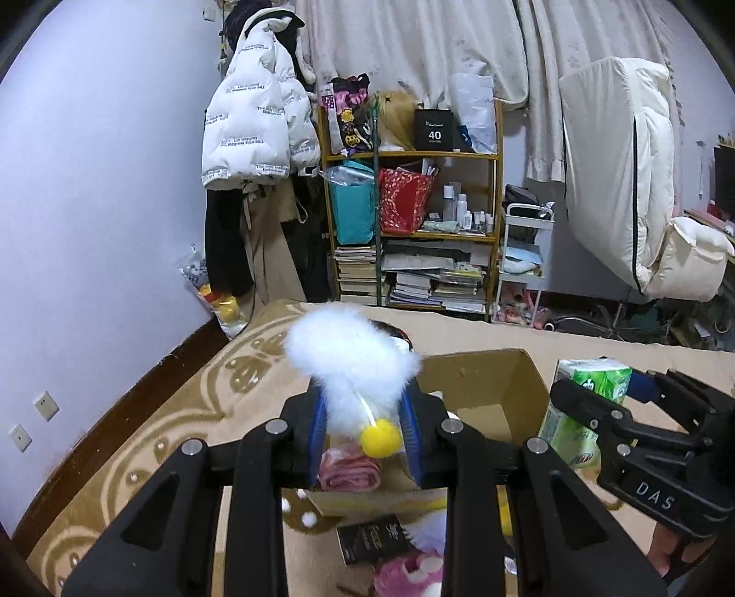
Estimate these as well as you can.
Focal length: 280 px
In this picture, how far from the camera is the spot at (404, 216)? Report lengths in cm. ~106.2 centimeters.
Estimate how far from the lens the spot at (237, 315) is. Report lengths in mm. ~1163 millimeters.
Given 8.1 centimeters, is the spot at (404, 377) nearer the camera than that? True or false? False.
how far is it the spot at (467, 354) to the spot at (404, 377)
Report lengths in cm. ~22.3 centimeters.
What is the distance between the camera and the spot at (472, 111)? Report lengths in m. ~0.813 meters.
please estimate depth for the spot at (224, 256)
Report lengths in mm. ~1008 millimeters.
